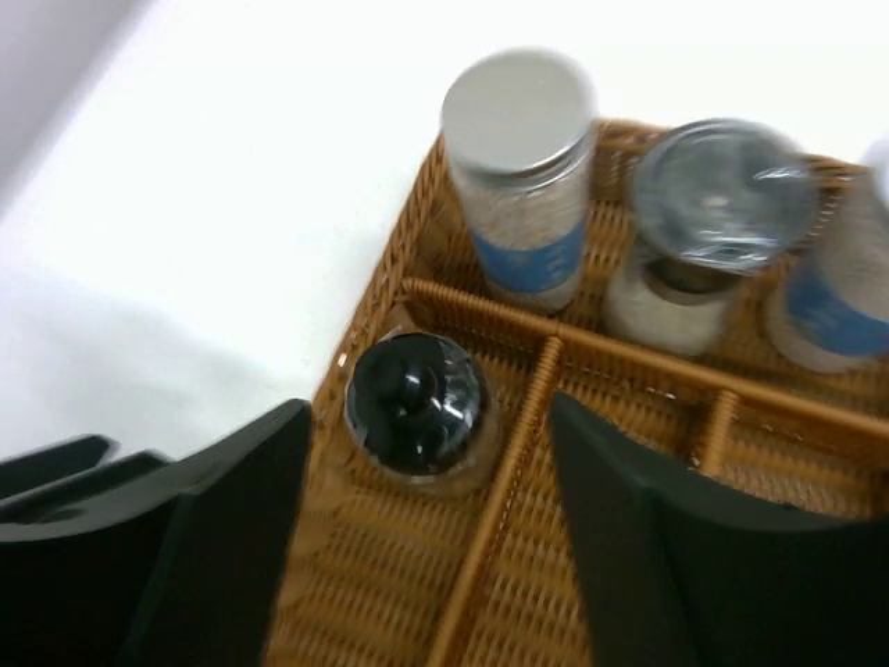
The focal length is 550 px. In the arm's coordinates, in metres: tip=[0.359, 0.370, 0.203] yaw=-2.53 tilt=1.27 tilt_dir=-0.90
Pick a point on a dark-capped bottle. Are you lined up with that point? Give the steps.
Dark-capped bottle: pixel (417, 402)
Going straight down, the gripper lands at: (472, 460)
Gap right in the picture ≈ -0.015 m
Gap up in the picture ≈ 0.017 m
Picture right, in the arm's axes = (cos(yaw), sin(yaw)) = (cos(-2.53), sin(-2.53)) = (-0.819, -0.574)
Picture up, in the arm's axes = (-sin(yaw), cos(yaw)) = (0.574, -0.819)
Move = gap right · picture right + gap up · picture up = -0.015 · (-0.819, -0.574) + 0.017 · (0.574, -0.819) = (0.022, -0.005) m
New position = tip + move = (0.359, 0.370) + (0.022, -0.005) = (0.381, 0.365) m
Distance to move = √(0.022² + (-0.005)²) = 0.023 m
Lined up (within 0.02 m)? 0.023 ≥ 0.02, so no
